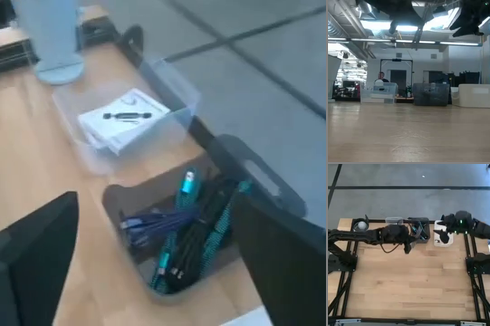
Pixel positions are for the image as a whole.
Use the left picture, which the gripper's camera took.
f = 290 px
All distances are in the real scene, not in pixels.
Please compute the straight-line distance between point x=15, y=206 and point x=192, y=60. -> The distance of point x=15, y=206 from point x=192, y=60 is about 2.06 m.
In this picture, how far from the camera is point x=179, y=36? -> In camera coordinates, point x=179, y=36 has a depth of 2.29 m.
What's the straight distance from point x=179, y=36 over to point x=110, y=311? -> The vector from point x=179, y=36 to point x=110, y=311 has a length of 2.28 m.
What depth would a depth sensor at the camera report for point x=274, y=39? -> In this image, the depth of point x=274, y=39 is roughly 2.48 m.
Tell me the distance from the camera to point x=272, y=62. -> Looking through the camera, point x=272, y=62 is about 2.26 m away.
Which one's nearer, point x=187, y=57 or point x=110, y=311? -> Between point x=187, y=57 and point x=110, y=311, the one more in the foreground is point x=110, y=311.
